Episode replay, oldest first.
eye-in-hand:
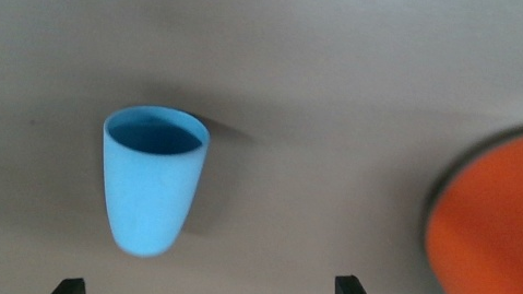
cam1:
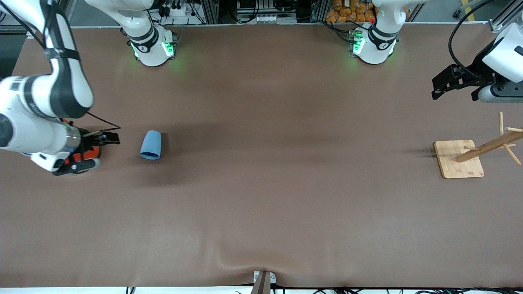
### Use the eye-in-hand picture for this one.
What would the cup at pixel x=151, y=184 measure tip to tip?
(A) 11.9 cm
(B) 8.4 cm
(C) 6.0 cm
A

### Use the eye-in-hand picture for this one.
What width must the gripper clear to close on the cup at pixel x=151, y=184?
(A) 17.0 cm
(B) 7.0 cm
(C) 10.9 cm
B

